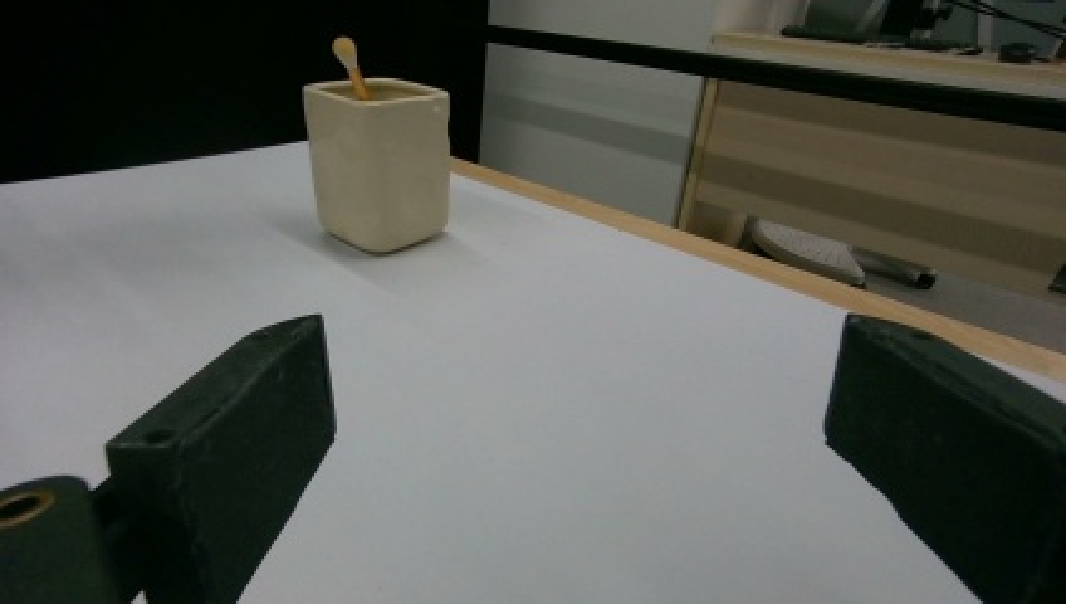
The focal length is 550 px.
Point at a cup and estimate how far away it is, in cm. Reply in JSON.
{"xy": [378, 162], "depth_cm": 35.6}
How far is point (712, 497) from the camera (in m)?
0.22
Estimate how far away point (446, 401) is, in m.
0.26
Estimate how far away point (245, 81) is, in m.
1.03
